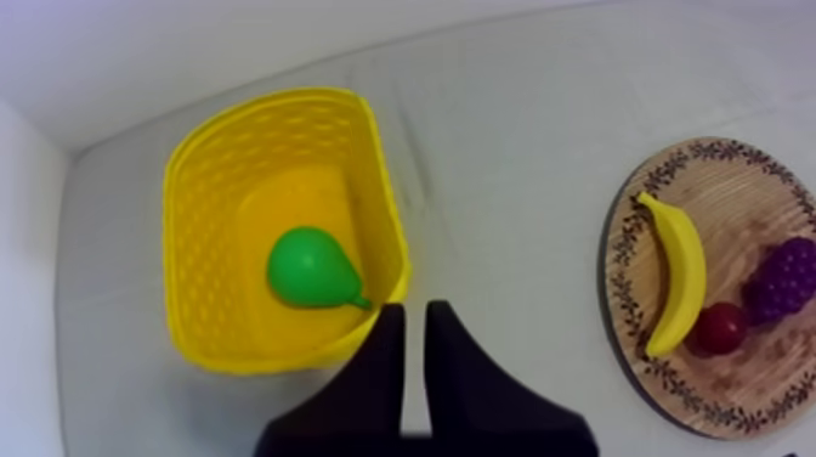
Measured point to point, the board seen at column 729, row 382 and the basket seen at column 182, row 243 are 521 millimetres apart.
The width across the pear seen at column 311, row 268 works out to 75 millimetres.
